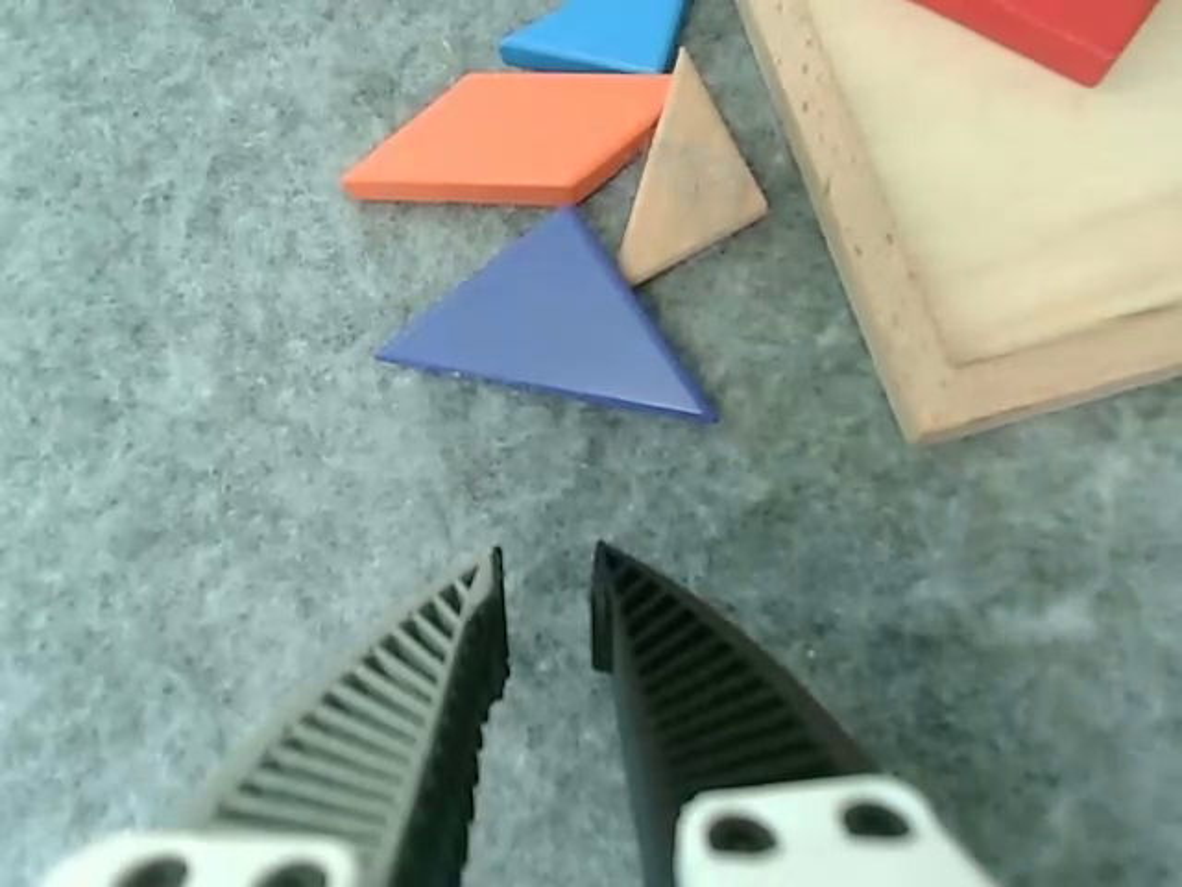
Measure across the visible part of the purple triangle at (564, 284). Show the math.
Actual span ≈ 3.3 cm
Edge pixels: (546, 390), (577, 214)
Span in pixels = √((577 − 546)² + (390 − 214)²) = 179 px
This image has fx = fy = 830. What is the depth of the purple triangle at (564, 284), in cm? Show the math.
Distance from the camera = focal length × actual span ÷ span in pixels = 830 × 3.3 ÷ 179 = 15.3 cm
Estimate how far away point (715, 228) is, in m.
0.16
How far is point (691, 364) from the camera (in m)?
0.16
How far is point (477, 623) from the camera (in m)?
0.11
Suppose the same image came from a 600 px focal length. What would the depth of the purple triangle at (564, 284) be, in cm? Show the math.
Distance from the camera = focal length × actual span ÷ span in pixels = 600 × 3.3 ÷ 179 = 11.1 cm
